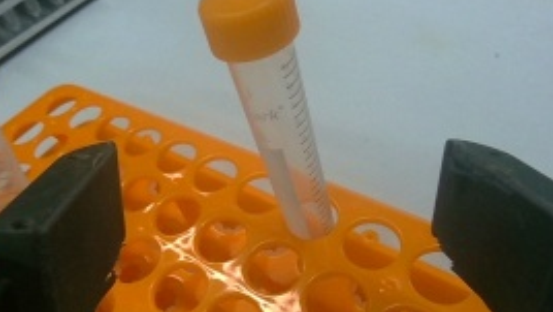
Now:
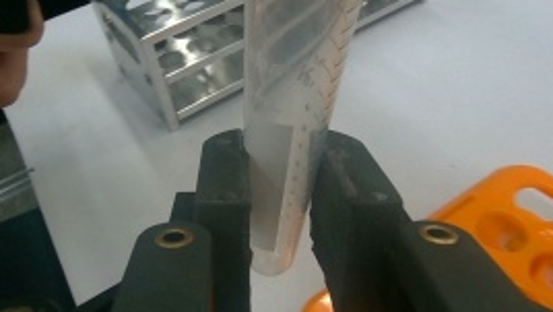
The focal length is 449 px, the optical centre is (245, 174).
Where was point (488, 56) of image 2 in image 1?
[134, 25]
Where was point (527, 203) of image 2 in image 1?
[84, 113]
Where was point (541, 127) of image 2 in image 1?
[156, 64]
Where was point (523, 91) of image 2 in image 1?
[151, 43]
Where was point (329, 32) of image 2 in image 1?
moved
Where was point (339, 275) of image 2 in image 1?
on the gripper
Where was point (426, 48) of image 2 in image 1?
[91, 32]
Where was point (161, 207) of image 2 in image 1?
out of view
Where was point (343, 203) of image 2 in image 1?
on the gripper
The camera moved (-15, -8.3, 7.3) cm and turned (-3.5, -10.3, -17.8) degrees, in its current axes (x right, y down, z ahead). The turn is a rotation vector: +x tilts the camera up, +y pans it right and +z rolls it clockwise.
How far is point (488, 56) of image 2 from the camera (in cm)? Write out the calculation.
Same point in image 1: (134, 25)
Lens distortion: small
Corrected for the turn = (134, 25) rotated by (3.5, 10.3, 17.8) degrees = (269, -17)
Parallax in x = 269 - 488 = -219 px
Pixels from centre = 269 - 245 = 24 px
Depth = (focal length · move right - pixels from centre · move ahead) / parallax = (449 · (-15) - 24 · 7.3) / (-219) = (-6735 - 175.2) / (-219) = -6910.2 / (-219) = 31.6 cm
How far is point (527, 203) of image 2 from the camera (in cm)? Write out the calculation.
Same point in image 1: (84, 113)
Lens distortion: small
Corrected for the turn = (84, 113) rotated by (3.5, 10.3, 17.8) degrees = (197, 55)
Parallax in x = 197 - 527 = -330 px
Pixels from centre = 197 - 245 = -48 px
Depth = (focal length · move right - pixels from centre · move ahead) / parallax = (449 · (-15) - (-48) · 7.3) / (-330) = (-6735 - (-350.4)) / (-330) = -6384.6 / (-330) = 19.3 cm
